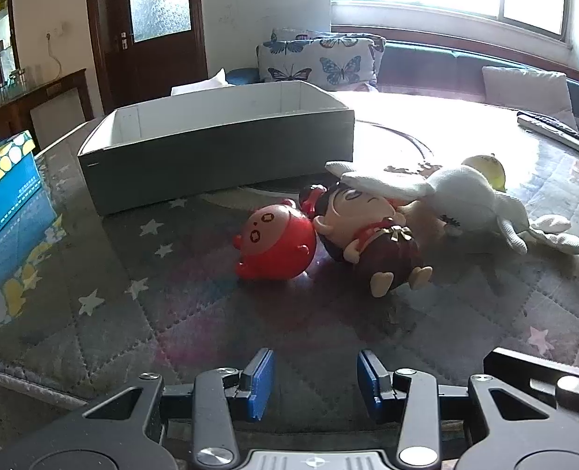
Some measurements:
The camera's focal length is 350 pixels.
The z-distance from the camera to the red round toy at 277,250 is 20.4 centimetres.
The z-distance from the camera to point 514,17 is 205.3 centimetres.
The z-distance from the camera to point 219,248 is 27.0 centimetres.
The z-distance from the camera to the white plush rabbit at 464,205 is 23.6 centimetres.
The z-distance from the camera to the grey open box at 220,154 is 32.5 centimetres.
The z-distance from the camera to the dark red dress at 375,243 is 19.4 centimetres.
